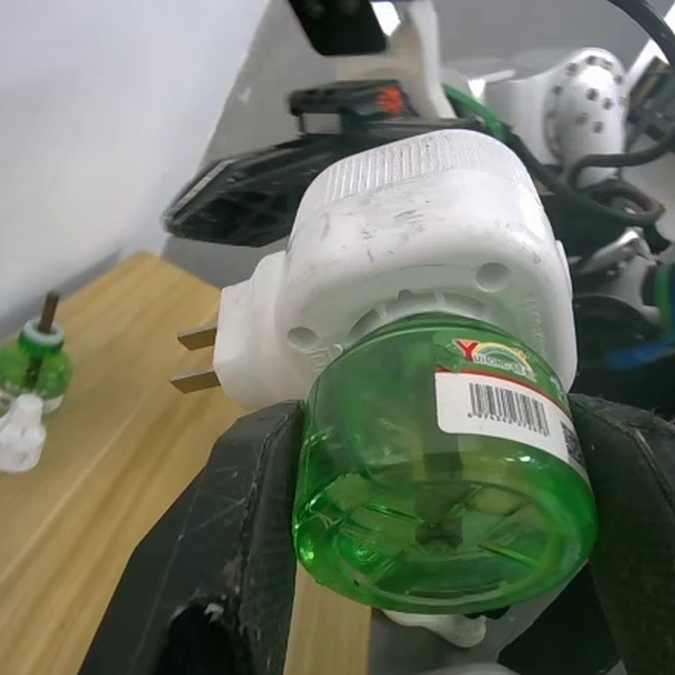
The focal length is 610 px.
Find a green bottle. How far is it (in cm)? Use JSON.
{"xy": [445, 477], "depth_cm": 7.2}
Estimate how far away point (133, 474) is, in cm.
35.9
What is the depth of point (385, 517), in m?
0.08
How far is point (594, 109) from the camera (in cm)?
28.8
